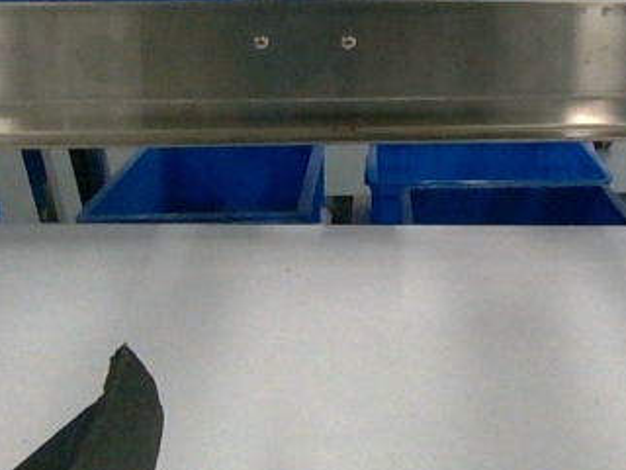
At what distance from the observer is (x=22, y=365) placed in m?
0.52

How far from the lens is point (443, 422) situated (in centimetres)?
44.3

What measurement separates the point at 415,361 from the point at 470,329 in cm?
4.7

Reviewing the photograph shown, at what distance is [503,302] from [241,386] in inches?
7.23

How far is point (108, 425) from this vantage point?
9.3 centimetres

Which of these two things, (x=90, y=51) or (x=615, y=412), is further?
(x=90, y=51)

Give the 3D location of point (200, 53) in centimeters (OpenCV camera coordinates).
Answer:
(-7.3, -12.0, 53.5)

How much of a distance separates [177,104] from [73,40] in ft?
0.25

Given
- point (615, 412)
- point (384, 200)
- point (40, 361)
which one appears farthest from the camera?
point (384, 200)

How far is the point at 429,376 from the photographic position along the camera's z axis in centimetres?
47.5

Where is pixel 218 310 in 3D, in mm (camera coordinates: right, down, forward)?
(-62, 51, 548)

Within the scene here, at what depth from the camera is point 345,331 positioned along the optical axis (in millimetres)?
519

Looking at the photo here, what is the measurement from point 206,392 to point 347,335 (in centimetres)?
9.5

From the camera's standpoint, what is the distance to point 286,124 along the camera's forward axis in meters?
0.56

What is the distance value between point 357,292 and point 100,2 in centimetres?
25.2

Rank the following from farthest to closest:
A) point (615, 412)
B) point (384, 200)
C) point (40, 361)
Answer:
point (384, 200)
point (40, 361)
point (615, 412)

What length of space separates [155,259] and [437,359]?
0.23 metres

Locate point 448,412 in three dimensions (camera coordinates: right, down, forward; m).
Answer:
(0.078, 0.102, 0.449)

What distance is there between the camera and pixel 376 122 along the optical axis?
55.2 centimetres

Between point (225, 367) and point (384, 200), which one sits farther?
point (384, 200)

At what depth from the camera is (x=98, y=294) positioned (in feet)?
1.89

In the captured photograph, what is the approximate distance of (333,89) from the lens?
0.54 meters

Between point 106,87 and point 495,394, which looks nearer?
point 495,394
